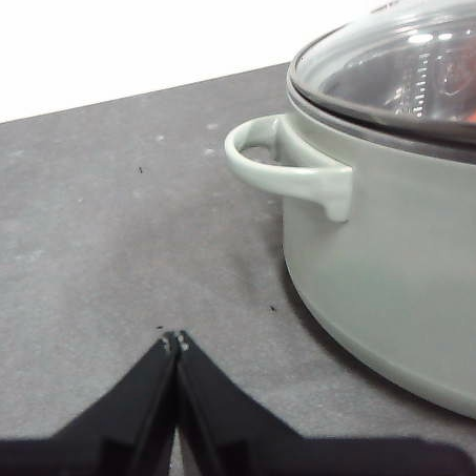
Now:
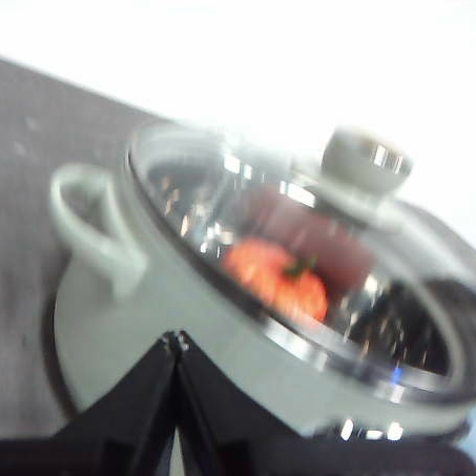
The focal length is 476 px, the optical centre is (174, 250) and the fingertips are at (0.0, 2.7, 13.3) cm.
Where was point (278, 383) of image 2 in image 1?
out of view
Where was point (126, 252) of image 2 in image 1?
[327, 171]
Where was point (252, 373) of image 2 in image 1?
out of view
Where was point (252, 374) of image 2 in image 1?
out of view
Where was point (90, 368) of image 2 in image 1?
[343, 306]
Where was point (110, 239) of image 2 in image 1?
[304, 166]
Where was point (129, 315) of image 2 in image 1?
[359, 233]
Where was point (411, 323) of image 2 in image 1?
out of view
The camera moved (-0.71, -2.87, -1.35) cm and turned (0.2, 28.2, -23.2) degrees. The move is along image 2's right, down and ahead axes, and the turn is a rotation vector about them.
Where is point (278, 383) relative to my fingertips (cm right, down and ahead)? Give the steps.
Same point in image 1: out of view, so can't triangulate
Depth by eye ≈ 20.1 cm
Right of the camera = (x - centre x) · depth / focal length = (278 - 174) · 20.1 / 476 = 4.4 cm
Down from the camera = (y - centre y) · depth / focal length = (383 - 250) · 20.1 / 476 = 5.6 cm
Offset = (right, down, depth) - fingertips = (4.4, 5.6, 20.1) - (0.0, 2.7, 13.3) = (4.4, 2.9, 6.8) cm
Between the fingers? no
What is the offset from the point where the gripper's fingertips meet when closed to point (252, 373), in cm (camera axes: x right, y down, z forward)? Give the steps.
Same point in image 1: out of view, so can't triangulate
Depth by eye ≈ 20.3 cm
Right of the camera = (x - centre x) · depth / focal length = (252 - 174) · 20.3 / 476 = 3.3 cm
Down from the camera = (y - centre y) · depth / focal length = (373 - 250) · 20.3 / 476 = 5.2 cm
Offset = (right, down, depth) - fingertips = (3.3, 5.2, 20.3) - (0.0, 2.7, 13.3) = (3.3, 2.5, 7.0) cm
Between the fingers? no
